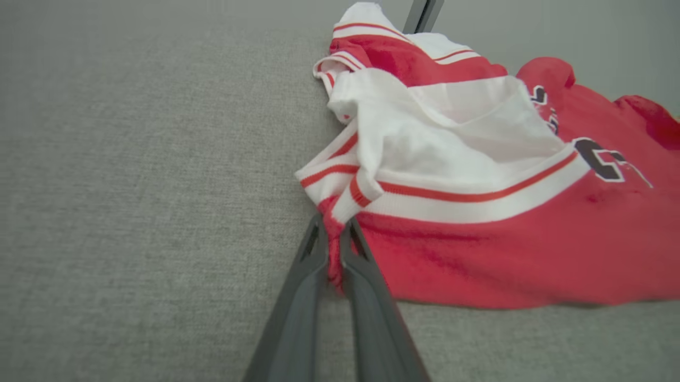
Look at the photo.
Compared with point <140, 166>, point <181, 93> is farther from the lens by 1.4 inches.
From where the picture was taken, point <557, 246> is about 4.9 inches away.
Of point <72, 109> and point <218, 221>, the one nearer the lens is point <218, 221>.
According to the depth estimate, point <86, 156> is 4.6 inches from the camera.
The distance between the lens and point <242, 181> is 4.9 inches.
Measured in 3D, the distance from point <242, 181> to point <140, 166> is 1.8 inches.
